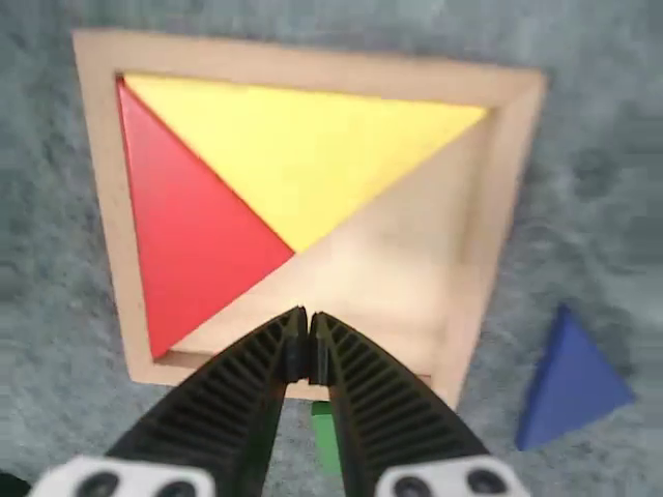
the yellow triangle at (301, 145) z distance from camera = 13.9 cm
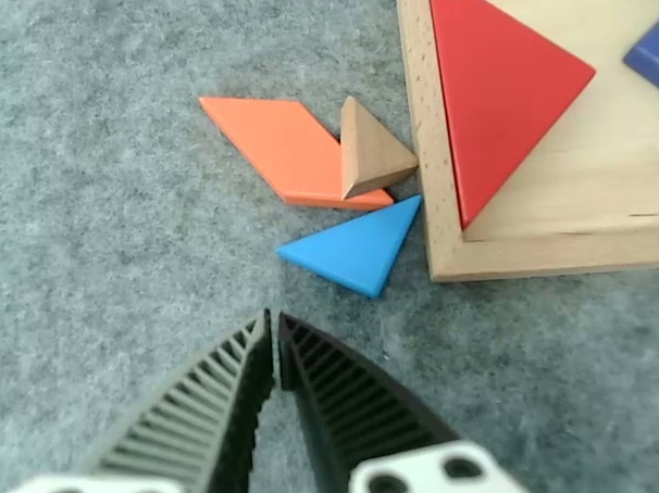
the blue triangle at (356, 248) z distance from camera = 14.8 cm
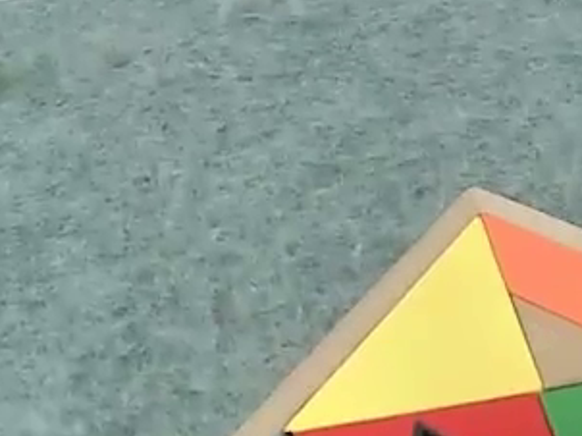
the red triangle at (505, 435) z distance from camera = 20.8 cm
